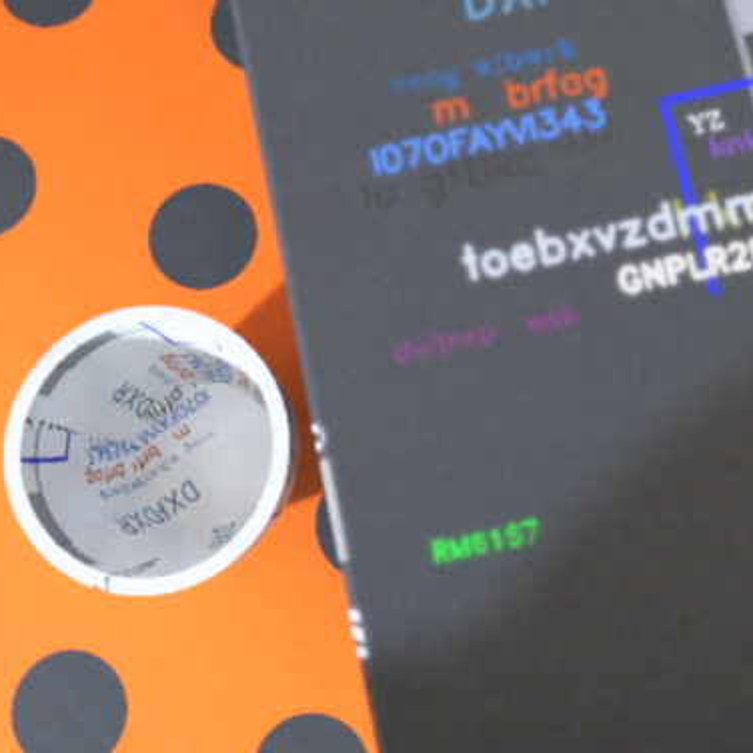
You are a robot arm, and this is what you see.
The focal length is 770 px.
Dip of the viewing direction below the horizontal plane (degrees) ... 81
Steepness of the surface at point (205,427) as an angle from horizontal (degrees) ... 0
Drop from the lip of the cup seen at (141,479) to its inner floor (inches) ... 1.2
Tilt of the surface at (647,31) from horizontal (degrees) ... 0
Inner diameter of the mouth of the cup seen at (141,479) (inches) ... 1.6
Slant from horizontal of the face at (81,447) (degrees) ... 78
